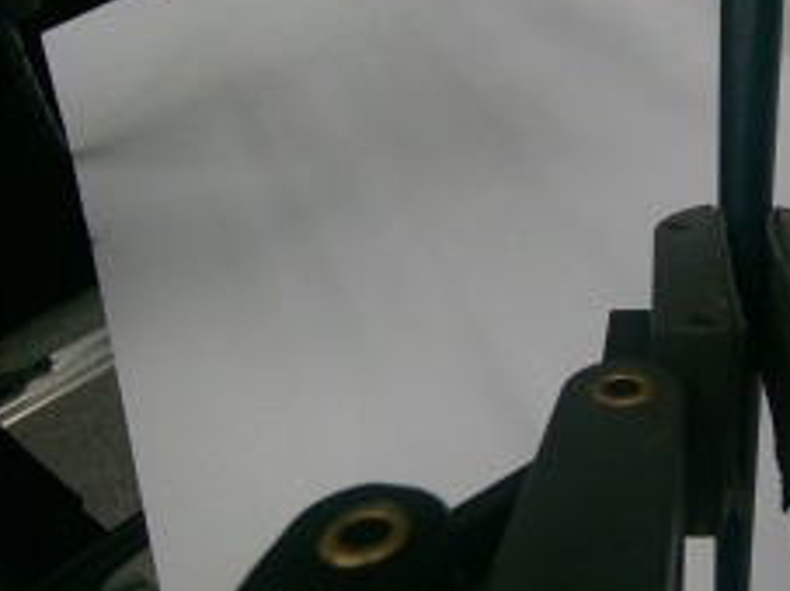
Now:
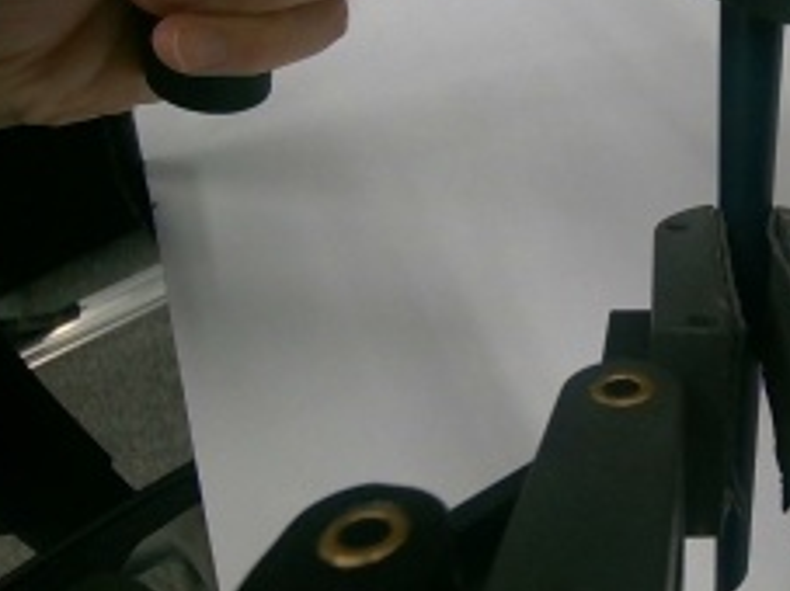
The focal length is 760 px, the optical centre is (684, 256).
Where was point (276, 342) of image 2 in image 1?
[219, 362]
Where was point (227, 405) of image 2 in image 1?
[173, 425]
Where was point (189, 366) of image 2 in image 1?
[135, 393]
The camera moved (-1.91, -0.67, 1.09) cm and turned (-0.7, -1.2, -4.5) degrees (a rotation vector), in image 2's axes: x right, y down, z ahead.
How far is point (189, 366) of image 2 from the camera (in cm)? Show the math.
In image 1: (135, 393)
Lens distortion: small
Without the rotation = (135, 393) rotated by (0.7, 1.2, 4.5) degrees = (151, 339)
Disparity in x = 151 - 189 = -38 px
Pixels from centre = 151 - 684 = -533 px
Depth = (focal length * move right - pixels from centre * move ahead) / disparity = (760 * (-1.91) - (-533) * 1.09) / (-38) = (-1451.6 - (-580.97)) / (-38) = -870.63 / (-38) = 22.9 cm
